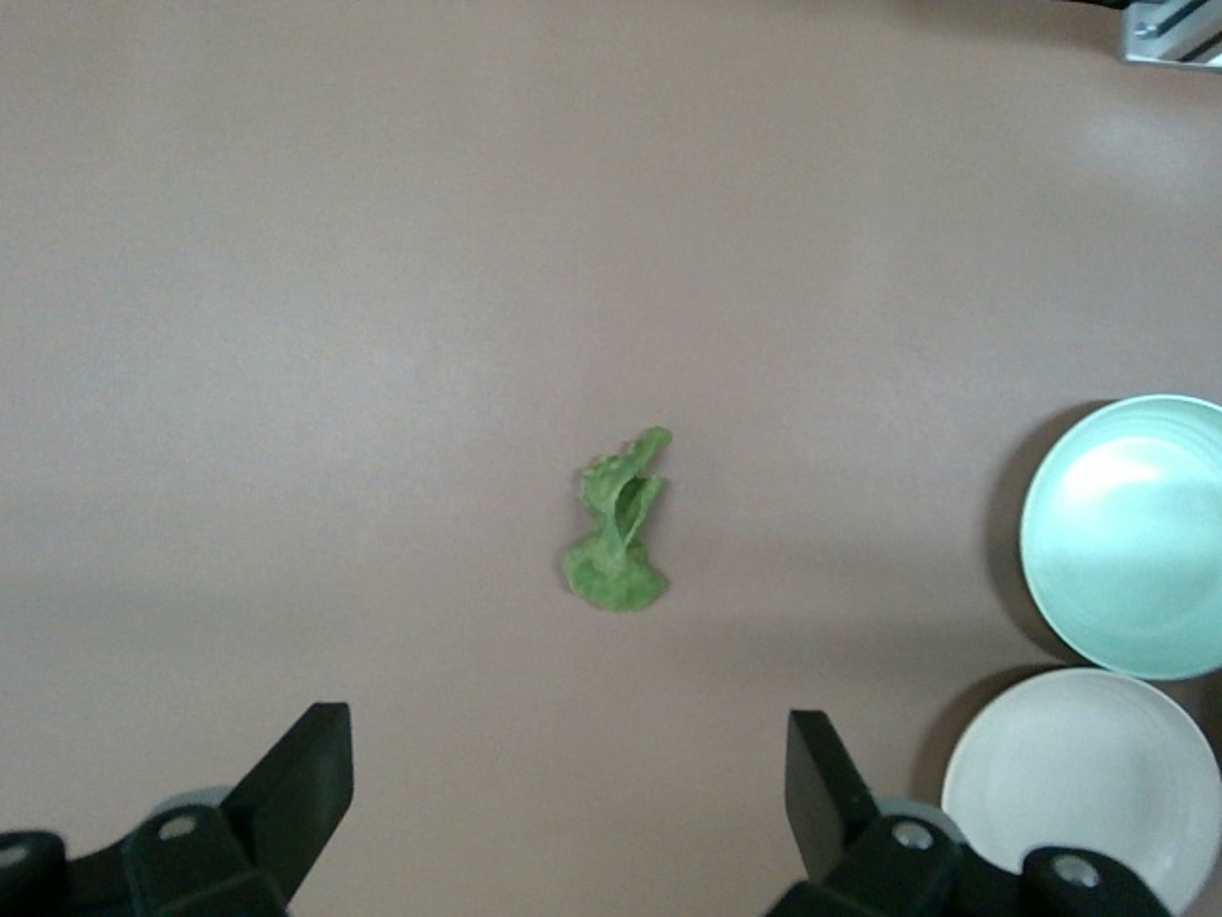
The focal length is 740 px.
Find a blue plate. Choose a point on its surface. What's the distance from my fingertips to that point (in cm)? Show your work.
Where the fingertips would meet: pixel (570, 746), depth ≈ 16.4 cm
Blue plate: pixel (1121, 514), depth ≈ 53.0 cm
Ahead = object depth − fingertip depth = 53.0 − 16.4 = 36.6 cm
Right of the fingertips ≈ 37.5 cm
Down from the fingertips ≈ -2.8 cm
Distance = √(ahead² + right² + down²) = √(36.6² + 37.5² + (-2.8)²) = 52.5 cm
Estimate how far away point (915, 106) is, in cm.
53.1
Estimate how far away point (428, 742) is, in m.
0.529
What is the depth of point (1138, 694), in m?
0.521
